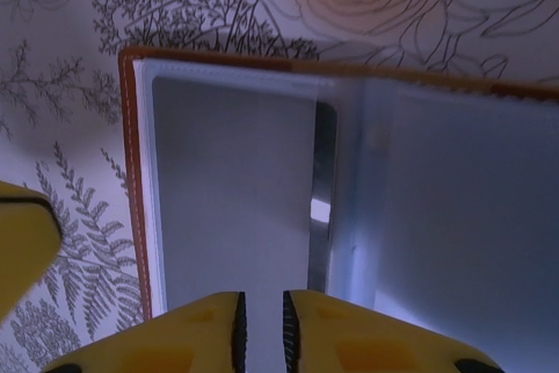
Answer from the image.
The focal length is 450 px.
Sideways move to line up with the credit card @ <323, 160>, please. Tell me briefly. Probably 13mm right.
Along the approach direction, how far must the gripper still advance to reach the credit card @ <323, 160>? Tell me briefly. Still 20mm.
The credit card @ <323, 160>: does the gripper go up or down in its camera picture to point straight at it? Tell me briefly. Looks like up.
